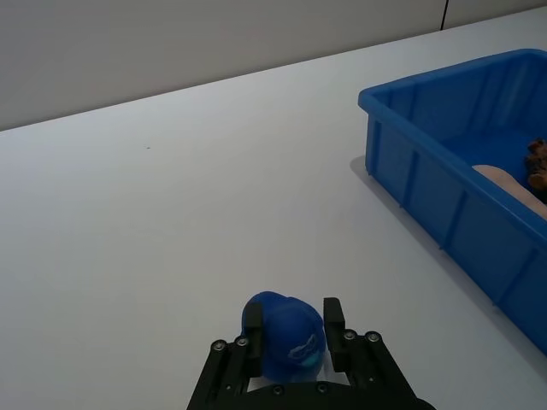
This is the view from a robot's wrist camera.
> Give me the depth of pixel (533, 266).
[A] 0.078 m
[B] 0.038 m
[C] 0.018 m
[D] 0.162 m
D
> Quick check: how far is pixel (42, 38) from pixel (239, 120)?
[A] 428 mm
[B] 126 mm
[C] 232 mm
C
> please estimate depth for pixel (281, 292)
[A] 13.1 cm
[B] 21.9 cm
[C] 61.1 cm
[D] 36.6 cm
B
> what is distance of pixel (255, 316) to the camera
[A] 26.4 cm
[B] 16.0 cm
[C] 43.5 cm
B
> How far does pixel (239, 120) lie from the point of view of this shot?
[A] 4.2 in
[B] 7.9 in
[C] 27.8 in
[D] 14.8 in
D
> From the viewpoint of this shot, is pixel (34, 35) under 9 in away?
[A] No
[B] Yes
A
